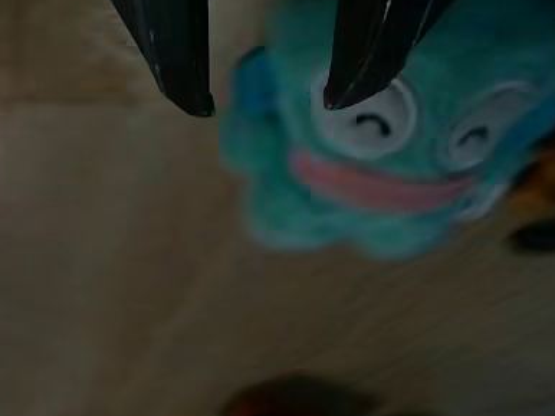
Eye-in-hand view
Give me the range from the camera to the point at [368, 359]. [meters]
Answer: about 0.297 meters
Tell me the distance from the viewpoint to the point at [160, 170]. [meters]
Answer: about 0.201 meters
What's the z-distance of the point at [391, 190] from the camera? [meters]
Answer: about 0.144 meters
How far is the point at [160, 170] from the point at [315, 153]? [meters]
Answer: about 0.077 meters
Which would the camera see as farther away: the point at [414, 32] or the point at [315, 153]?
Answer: the point at [315, 153]
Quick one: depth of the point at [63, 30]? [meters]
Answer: about 0.159 meters
